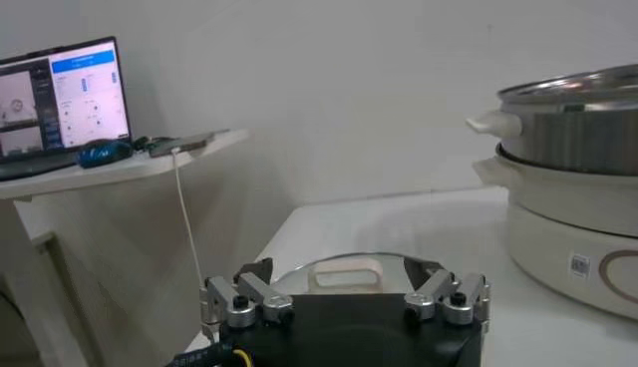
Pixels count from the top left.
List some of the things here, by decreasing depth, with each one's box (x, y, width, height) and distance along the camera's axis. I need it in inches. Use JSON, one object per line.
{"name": "laptop", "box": [0, 37, 131, 144], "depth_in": 29.7}
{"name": "blue computer mouse", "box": [76, 139, 58, 30], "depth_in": 19.0}
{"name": "smartphone", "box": [149, 130, 78, 28], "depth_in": 18.7}
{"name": "white electric cooker", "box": [467, 65, 171, 254], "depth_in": 12.1}
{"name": "stainless steel steamer pot", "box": [467, 65, 171, 111], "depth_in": 11.2}

